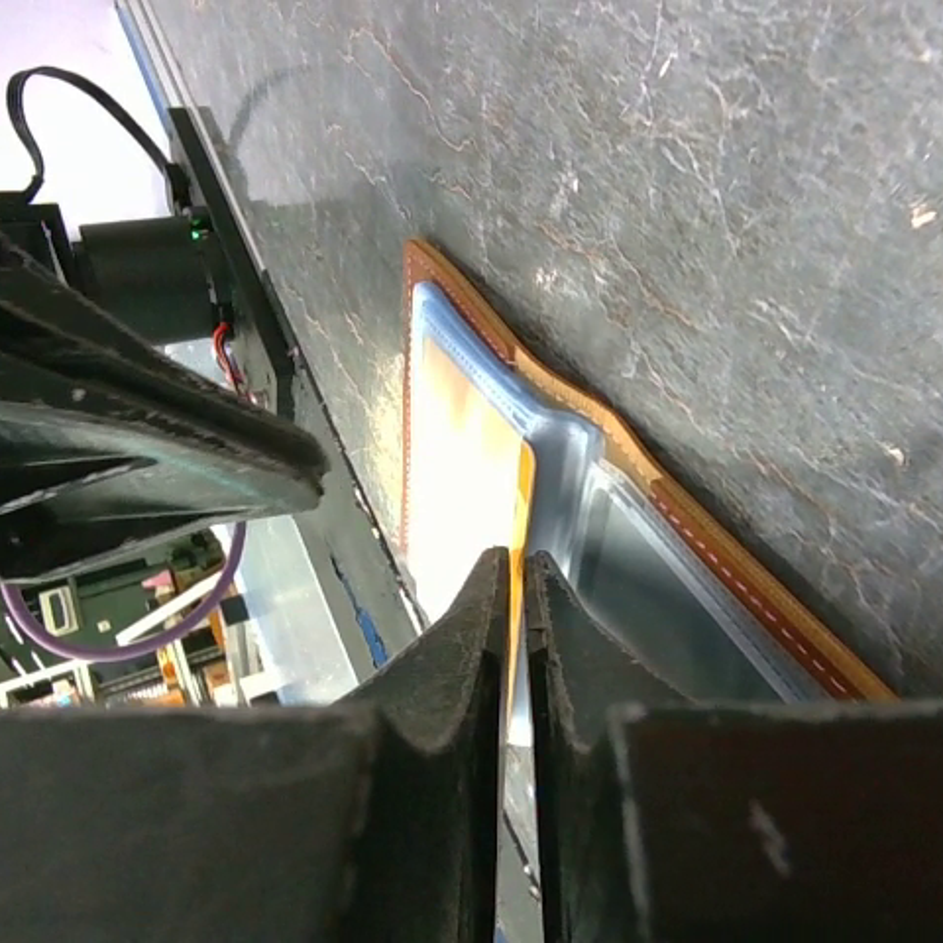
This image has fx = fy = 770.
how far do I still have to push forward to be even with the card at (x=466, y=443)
3.2 cm

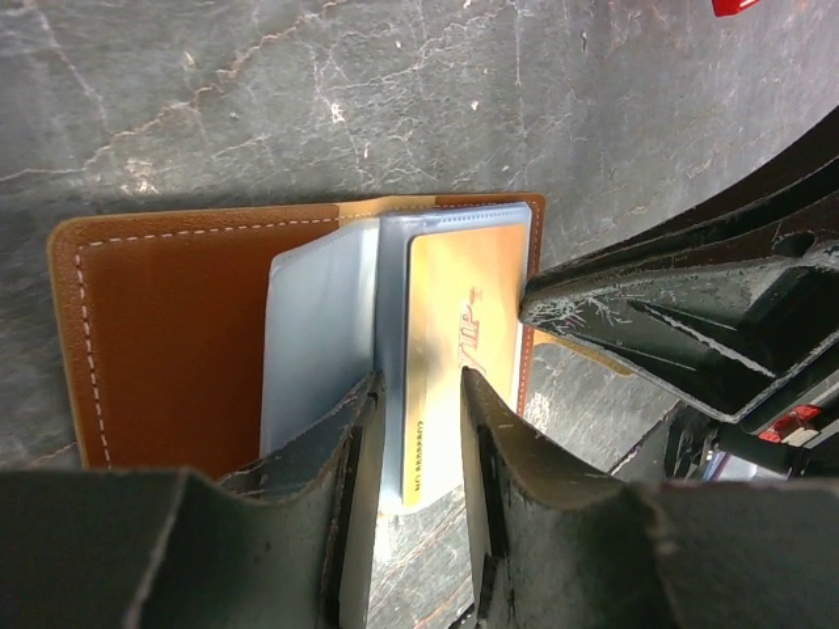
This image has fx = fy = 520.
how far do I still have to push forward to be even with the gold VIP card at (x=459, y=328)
1.8 cm

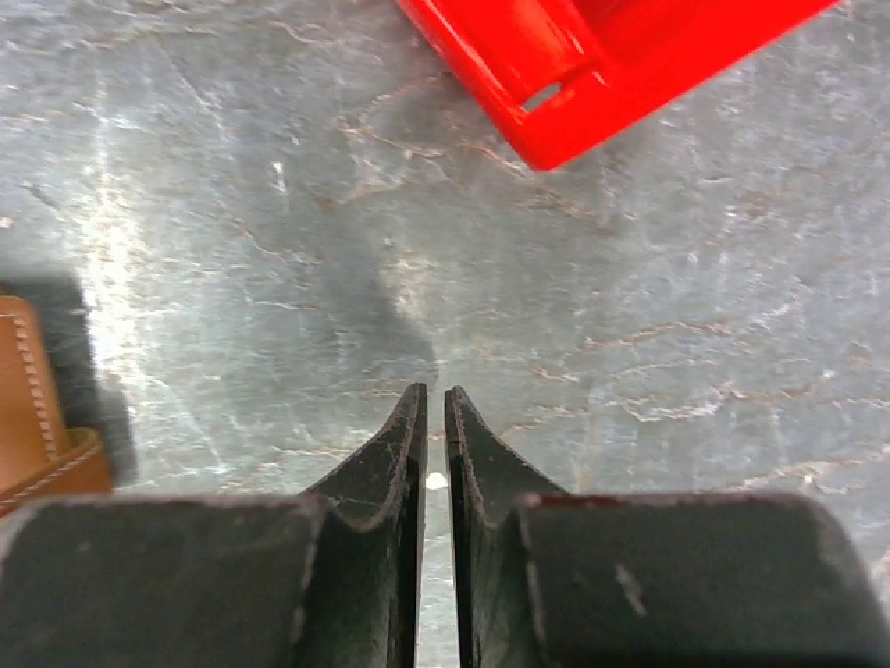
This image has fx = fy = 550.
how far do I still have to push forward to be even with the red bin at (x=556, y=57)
3.6 cm

